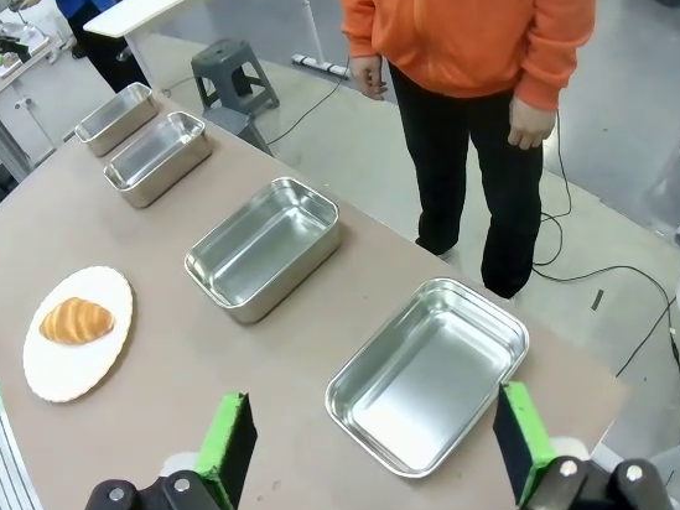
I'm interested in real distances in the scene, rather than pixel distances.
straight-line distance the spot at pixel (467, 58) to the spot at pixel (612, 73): 204.5 cm
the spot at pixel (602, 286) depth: 137.1 cm
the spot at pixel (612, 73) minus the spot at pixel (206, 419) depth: 160.1 cm
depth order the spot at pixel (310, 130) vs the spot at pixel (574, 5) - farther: The spot at pixel (310, 130)
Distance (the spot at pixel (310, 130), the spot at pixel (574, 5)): 176.6 cm
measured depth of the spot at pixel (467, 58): 67.9 cm
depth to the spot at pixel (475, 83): 72.2 cm
